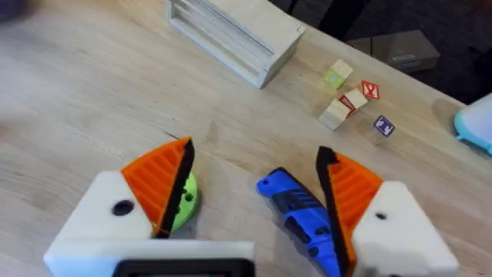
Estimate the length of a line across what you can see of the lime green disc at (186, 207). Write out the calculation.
True span ≈ 5.3 cm
Opposite edges: (181, 226), (195, 178)
Span in the image = √((195 − 181)² + (226 − 178)²) = 50 px
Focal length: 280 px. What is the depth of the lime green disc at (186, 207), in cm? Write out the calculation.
Depth = focal length × true span ÷ span in the image = 280 × 5.3 ÷ 50 = 29.7 cm
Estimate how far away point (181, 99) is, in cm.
38.9
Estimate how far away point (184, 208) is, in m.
0.309
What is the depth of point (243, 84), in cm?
42.8
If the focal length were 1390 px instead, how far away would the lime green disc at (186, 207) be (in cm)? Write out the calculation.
Depth = focal length × true span ÷ span in the image = 1390 × 5.3 ÷ 50 = 147.3 cm
